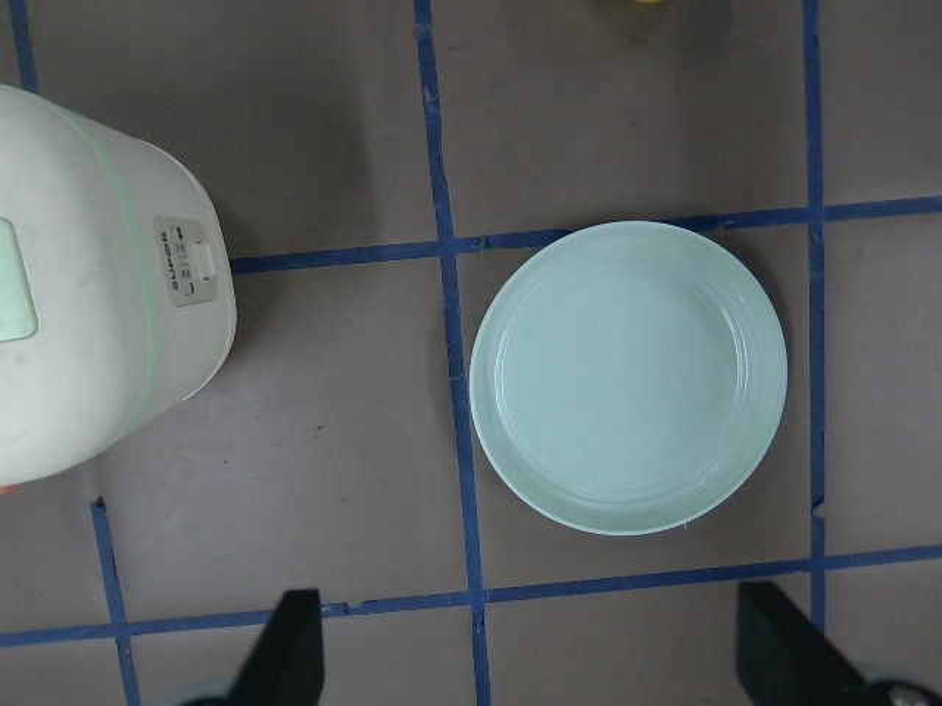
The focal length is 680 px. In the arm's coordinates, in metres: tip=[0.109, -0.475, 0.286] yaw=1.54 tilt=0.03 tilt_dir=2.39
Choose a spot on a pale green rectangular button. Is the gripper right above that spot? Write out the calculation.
Pale green rectangular button: at (18, 315)
Spot straight below the gripper: (484, 406)
Offset right in the image: about -0.178 m
Offset up in the image: about 0.068 m
Image right, in the arm's axes = (cos(yaw), sin(yaw)) = (cos(1.54), sin(1.54)) = (0.031, 1.000)
Image up, in the arm's axes = (-sin(yaw), cos(yaw)) = (-1.000, 0.031)
Move = offset right * image right + offset up * image up = -0.178 * (0.031, 1.000) + 0.068 * (-1.000, 0.031) = (-0.074, -0.176) m
Goal = tip + move = (0.109, -0.475) + (-0.074, -0.176) = (0.035, -0.651) m
Distance to move = sqrt((-0.074)^2 + (-0.176)^2) = 0.191 m
Lined up (within 0.02 m)? 0.191 >= 0.02, so no
